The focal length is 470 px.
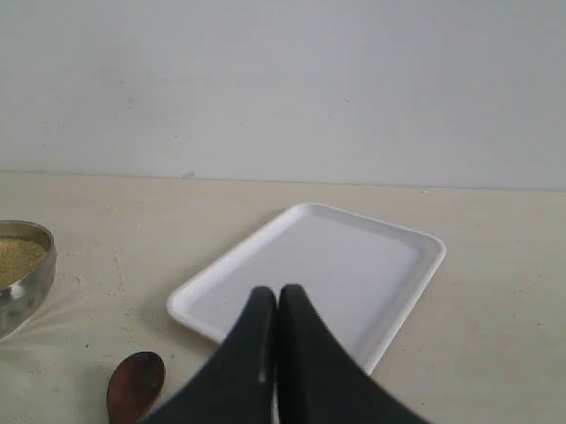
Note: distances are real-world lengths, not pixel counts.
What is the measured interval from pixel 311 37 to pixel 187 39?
16.6cm

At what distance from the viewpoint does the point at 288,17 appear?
23.45 inches

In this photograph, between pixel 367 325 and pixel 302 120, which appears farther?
pixel 302 120

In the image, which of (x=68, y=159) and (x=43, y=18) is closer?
(x=43, y=18)

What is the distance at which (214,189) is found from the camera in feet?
2.25

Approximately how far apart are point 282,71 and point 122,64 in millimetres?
223

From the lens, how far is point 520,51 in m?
0.58

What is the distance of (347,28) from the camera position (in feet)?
1.94

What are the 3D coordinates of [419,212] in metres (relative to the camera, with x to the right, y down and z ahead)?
(0.178, 0.000, 0.620)

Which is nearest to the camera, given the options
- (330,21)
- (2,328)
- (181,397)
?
(181,397)

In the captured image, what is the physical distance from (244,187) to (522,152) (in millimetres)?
383

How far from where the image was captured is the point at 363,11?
579mm

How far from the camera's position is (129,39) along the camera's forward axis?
0.64m

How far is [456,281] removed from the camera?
488mm

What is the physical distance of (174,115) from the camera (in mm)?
681

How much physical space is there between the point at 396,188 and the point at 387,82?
154 millimetres

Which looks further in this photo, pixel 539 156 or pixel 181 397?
pixel 539 156

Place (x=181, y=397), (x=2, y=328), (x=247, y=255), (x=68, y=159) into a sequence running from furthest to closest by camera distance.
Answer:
(x=68, y=159)
(x=247, y=255)
(x=2, y=328)
(x=181, y=397)

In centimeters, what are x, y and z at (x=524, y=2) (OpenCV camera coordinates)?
(28.1, -24.5, 55.2)

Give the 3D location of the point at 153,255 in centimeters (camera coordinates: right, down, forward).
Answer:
(-14.4, 4.9, 53.3)

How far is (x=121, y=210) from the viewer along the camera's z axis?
63.0cm

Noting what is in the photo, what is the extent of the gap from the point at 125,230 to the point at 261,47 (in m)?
0.29

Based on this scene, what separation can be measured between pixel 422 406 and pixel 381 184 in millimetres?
383
